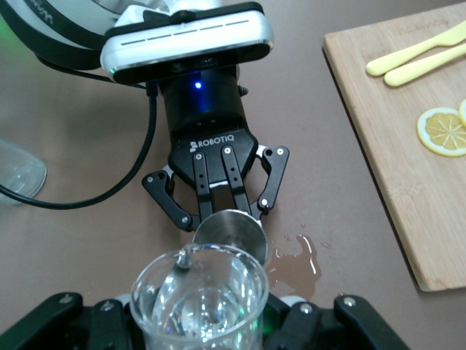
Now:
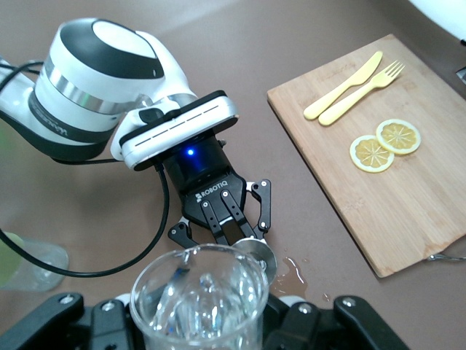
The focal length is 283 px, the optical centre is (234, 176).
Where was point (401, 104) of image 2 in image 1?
out of view
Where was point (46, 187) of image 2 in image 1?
[45, 94]
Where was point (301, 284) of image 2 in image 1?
[312, 273]
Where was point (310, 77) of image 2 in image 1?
[384, 28]
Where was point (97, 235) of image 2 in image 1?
[84, 158]
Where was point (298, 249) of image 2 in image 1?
[319, 228]
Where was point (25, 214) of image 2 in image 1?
[14, 117]
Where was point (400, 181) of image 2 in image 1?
out of view
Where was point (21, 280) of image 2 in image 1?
out of view
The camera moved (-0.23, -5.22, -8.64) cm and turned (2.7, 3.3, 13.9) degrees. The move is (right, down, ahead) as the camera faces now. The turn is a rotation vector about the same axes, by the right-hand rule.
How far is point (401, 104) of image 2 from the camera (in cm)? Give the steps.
Same point in image 1: out of view, so can't triangulate
Depth: about 42.5 cm
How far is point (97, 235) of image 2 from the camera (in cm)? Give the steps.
Same point in image 1: (84, 158)
Lens distortion: small
With the camera's turn undone = (84, 158) rotated by (-2.7, -3.3, -13.9) degrees = (64, 211)
Parallax in x = 64 - 97 = -33 px
Pixels from centre = 64 - 234 = -170 px
Depth = (focal length * move right - pixels from centre * move ahead) / parallax = (283 * (-0.23) - (-170) * (-8.64)) / (-33) = (-65.09 - 1468.8) / (-33) = -1533.89 / (-33) = 46.5 cm
